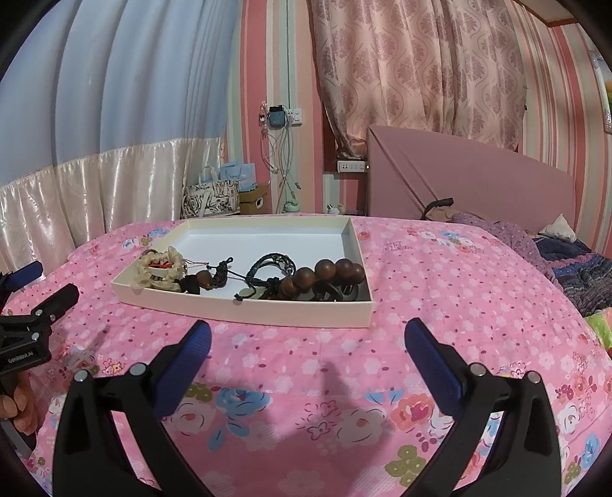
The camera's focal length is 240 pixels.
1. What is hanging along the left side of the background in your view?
It is a long curtain, blue on top with a shiny cream lower part.
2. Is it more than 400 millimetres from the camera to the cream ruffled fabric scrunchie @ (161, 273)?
No
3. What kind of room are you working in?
You are in a bedroom with striped walls and curtains.
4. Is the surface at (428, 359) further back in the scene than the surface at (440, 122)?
No
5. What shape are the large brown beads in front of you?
Round, like balls
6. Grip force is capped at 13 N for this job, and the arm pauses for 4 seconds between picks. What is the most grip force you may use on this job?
You may use at most 13 N of grip force.
